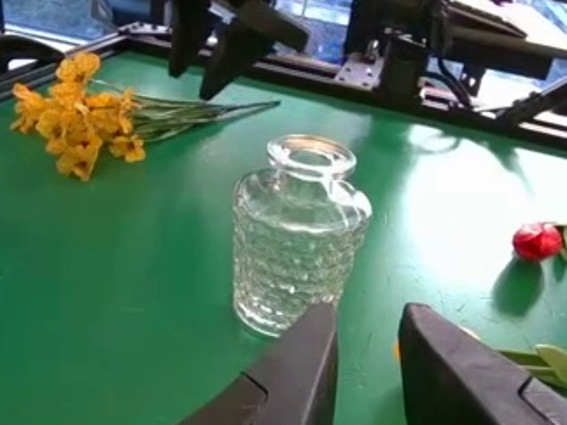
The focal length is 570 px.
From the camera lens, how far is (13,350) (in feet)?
0.95

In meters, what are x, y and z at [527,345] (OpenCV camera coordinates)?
(0.154, 0.084, 0.345)

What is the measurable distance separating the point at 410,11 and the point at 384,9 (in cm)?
3.2

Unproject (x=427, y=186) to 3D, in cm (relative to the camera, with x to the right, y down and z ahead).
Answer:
(14.0, -2.5, 54.2)

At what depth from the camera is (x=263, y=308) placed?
320mm

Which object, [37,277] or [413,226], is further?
[413,226]

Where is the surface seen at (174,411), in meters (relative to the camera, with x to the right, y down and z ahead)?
(-0.051, 0.094, 0.267)

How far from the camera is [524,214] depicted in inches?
20.45

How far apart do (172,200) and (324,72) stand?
1.412 feet

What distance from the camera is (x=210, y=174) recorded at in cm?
49.9

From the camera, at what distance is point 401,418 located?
0.920 feet

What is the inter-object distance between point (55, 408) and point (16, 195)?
211 millimetres

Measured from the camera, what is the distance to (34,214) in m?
0.41

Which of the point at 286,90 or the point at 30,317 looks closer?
the point at 30,317

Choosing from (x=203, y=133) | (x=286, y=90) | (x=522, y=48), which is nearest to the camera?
(x=203, y=133)

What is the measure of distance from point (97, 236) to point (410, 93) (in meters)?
0.47

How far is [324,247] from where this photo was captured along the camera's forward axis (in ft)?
0.94

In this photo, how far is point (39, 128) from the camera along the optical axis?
1.573 feet

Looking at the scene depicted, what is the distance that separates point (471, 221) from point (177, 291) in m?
0.27

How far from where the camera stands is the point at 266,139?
58.9cm

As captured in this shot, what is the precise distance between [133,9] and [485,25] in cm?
228.2

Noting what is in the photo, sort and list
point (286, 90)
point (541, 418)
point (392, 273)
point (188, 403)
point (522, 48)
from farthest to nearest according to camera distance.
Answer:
point (522, 48), point (286, 90), point (392, 273), point (188, 403), point (541, 418)

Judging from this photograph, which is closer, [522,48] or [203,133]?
[203,133]
